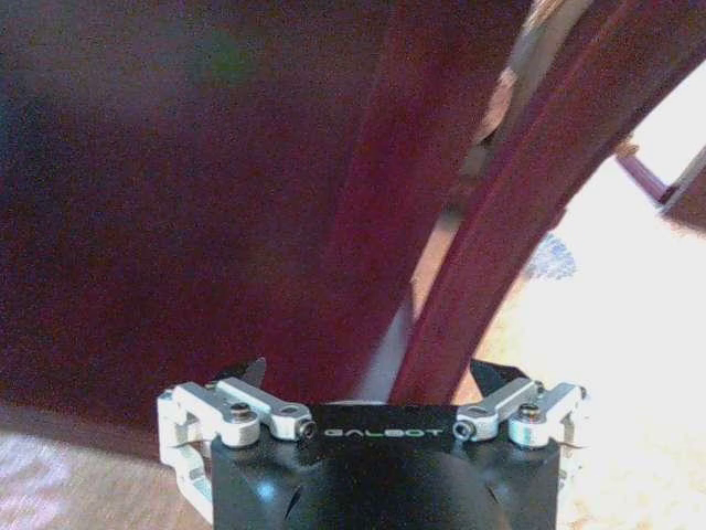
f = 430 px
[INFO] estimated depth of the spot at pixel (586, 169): 33.2 centimeters
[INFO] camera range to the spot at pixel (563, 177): 34.0 centimeters
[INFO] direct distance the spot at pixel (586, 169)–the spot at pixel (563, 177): 1.7 centimeters
